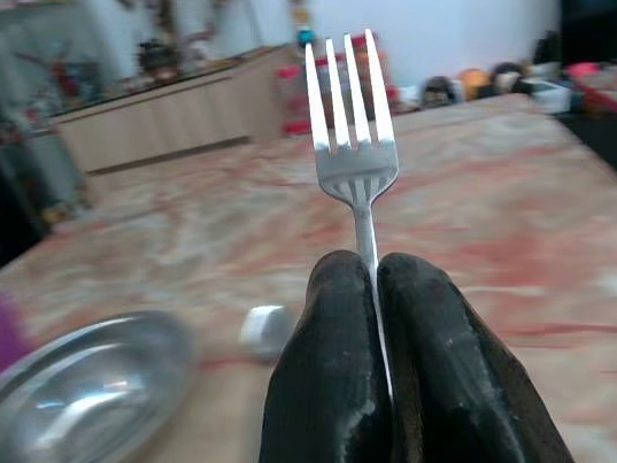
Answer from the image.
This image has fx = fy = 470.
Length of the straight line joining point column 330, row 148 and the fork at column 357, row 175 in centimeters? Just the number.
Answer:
1.2
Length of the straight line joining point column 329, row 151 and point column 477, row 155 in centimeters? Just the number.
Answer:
59.1
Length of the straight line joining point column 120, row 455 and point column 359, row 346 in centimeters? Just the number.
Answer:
24.4
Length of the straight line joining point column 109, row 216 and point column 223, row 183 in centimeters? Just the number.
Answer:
22.1
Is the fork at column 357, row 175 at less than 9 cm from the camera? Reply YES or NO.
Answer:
NO
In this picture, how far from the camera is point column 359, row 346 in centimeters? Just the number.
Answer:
6.4
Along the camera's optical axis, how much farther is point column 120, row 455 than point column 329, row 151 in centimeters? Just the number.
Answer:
12.7
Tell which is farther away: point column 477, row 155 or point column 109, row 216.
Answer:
point column 109, row 216
